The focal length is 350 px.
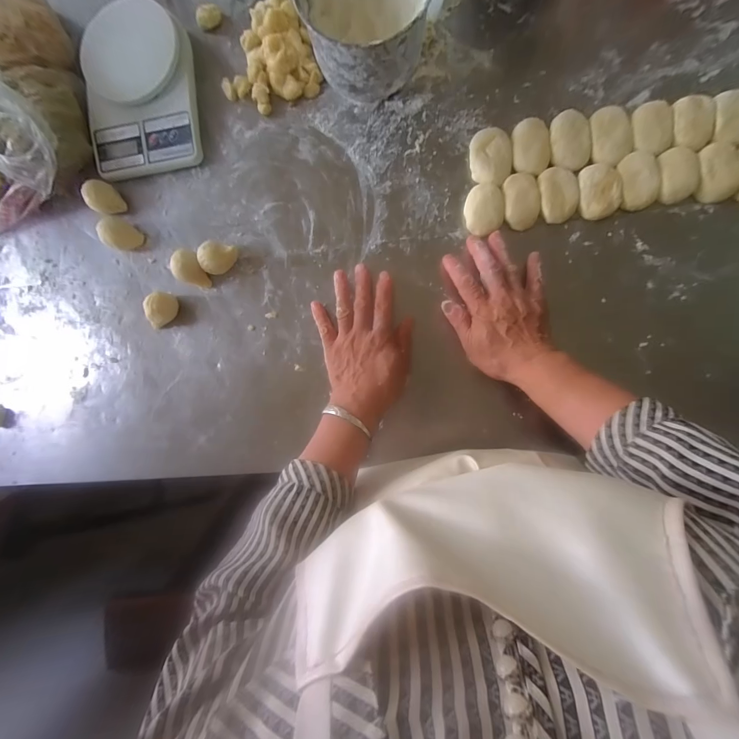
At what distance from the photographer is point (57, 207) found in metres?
0.493

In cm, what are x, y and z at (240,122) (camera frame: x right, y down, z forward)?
(-17.5, -33.3, 47.0)

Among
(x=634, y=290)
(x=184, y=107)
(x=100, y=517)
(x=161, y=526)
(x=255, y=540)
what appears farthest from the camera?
(x=161, y=526)

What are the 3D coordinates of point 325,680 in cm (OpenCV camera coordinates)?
(-2.1, 14.9, 16.7)

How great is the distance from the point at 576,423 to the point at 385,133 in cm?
41.7

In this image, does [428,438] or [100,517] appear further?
[100,517]

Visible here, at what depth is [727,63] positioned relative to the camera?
0.407 m

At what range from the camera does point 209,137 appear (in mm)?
480

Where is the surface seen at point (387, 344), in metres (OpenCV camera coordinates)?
(0.021, -0.029, 0.406)

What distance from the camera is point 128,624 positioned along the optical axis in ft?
2.438

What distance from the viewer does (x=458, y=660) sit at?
169 millimetres

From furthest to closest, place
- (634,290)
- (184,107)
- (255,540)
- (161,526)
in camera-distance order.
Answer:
(161,526) > (184,107) > (634,290) > (255,540)

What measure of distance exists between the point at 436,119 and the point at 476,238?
0.543 ft

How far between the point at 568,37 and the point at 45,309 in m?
0.783

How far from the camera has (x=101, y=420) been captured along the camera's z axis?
0.487 meters

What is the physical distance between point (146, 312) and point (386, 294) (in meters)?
0.317

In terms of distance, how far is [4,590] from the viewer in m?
0.802

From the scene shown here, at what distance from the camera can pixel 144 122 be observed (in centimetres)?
46.3

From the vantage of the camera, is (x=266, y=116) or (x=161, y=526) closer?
(x=266, y=116)

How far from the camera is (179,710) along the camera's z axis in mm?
209

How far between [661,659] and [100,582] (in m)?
1.357

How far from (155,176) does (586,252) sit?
0.574 meters

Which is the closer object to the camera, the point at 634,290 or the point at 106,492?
the point at 634,290
